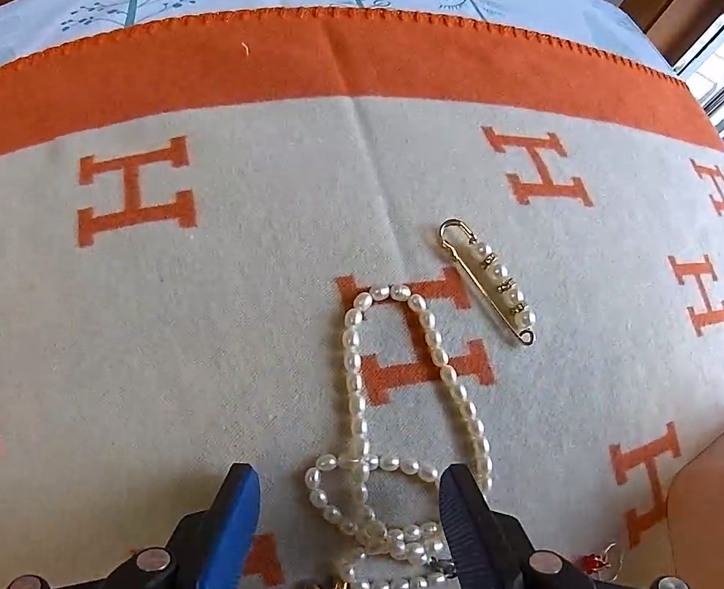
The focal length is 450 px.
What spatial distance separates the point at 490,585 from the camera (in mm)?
69

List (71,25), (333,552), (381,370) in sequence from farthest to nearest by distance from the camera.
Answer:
(71,25) → (381,370) → (333,552)

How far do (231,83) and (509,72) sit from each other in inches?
5.76

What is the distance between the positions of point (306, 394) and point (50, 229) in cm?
11.5

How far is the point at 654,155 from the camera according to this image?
0.23 meters

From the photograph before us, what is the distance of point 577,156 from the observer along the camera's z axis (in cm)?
20.4

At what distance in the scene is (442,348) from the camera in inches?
5.76

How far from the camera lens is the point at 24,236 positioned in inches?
5.32

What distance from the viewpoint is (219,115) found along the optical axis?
0.557 feet

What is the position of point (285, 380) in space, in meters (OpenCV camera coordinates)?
(-0.024, 0.026, 0.135)

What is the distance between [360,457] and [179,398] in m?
0.06

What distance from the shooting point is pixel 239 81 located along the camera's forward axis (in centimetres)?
17.9

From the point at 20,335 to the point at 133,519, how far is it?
75mm

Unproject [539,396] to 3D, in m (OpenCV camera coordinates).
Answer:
(0.065, 0.035, 0.150)

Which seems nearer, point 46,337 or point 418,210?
point 46,337

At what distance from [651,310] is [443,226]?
10.9 centimetres

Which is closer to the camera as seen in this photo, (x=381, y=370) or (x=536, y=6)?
(x=381, y=370)

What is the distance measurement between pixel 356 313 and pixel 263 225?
0.151 feet

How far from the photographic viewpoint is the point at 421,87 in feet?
0.65

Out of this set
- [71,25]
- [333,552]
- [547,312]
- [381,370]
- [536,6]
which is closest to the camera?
[333,552]

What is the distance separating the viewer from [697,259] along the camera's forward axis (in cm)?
20.2

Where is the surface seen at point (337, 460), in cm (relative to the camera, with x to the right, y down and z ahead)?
(-0.7, 4.9, 12.8)
